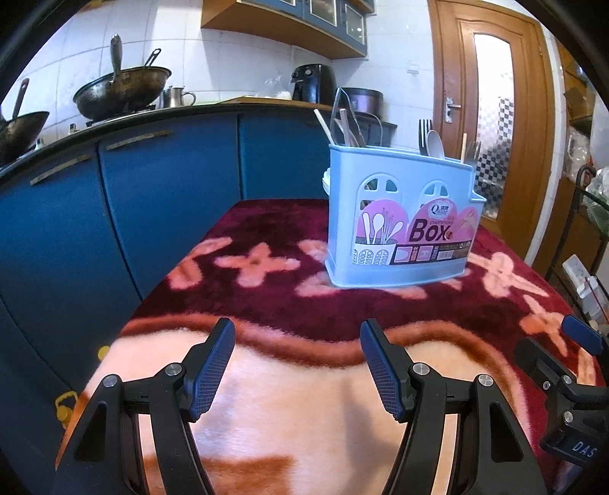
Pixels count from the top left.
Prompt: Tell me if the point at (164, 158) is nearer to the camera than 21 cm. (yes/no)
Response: no

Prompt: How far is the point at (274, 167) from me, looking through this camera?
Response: The point at (274, 167) sits about 0.723 m away.

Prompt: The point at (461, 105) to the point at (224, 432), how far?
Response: Around 1.715 m.

